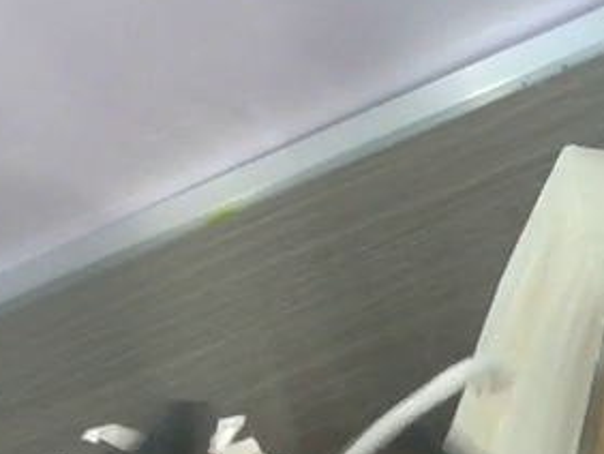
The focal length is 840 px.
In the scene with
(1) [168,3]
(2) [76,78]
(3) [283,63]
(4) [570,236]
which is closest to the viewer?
(4) [570,236]

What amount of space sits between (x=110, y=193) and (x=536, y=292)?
0.389 meters

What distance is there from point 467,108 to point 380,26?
7.5cm

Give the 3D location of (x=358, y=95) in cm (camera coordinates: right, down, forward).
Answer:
(3.6, -8.2, 54.3)

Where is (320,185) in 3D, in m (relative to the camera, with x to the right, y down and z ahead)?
(0.012, -0.025, 0.535)

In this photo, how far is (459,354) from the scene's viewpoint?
1.542ft

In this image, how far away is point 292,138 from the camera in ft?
1.829

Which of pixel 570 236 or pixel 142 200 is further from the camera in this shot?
pixel 142 200

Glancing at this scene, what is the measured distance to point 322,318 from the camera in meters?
0.506

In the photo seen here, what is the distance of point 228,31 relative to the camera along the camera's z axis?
0.458m

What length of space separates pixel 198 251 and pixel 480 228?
0.182m

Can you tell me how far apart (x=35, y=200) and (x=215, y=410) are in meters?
0.180

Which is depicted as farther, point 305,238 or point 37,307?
point 37,307

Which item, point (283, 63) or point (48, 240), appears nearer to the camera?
point (283, 63)

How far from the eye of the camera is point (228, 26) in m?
0.455

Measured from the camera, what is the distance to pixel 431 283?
48.9 centimetres

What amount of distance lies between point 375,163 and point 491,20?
0.109 meters

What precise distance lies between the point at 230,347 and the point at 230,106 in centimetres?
14.7

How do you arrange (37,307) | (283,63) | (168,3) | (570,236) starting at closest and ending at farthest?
(570,236), (168,3), (283,63), (37,307)

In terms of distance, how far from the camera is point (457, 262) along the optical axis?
0.488 metres

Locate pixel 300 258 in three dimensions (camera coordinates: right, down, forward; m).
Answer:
(-0.001, 0.020, 0.523)

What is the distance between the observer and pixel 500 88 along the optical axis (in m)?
0.516

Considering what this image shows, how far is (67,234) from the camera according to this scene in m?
0.593
